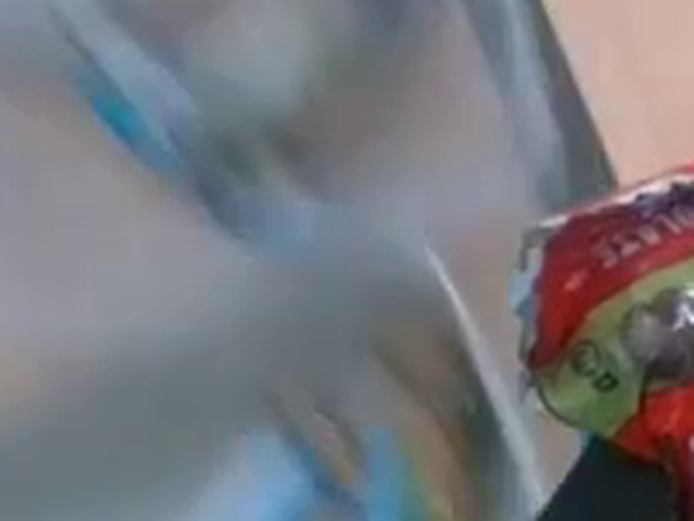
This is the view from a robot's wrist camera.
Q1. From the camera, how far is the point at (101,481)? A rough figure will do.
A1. I'd estimate 39 centimetres.

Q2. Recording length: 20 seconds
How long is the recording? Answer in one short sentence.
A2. The recording is 20 seconds long.

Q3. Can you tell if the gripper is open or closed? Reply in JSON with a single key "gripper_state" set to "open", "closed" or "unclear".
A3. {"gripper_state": "unclear"}

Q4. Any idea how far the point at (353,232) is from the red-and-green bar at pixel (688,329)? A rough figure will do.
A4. Looks like 29 centimetres.

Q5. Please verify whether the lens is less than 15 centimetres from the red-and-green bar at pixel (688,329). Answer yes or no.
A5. yes

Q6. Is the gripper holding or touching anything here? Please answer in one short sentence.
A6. I can't tell for sure, because the gripper's jaws aren't clearly visible in this photo.

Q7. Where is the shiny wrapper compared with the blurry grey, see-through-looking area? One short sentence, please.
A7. The shiny wrapper is to the right of the blurry grey area.

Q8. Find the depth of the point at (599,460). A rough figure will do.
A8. The depth is 9 centimetres.

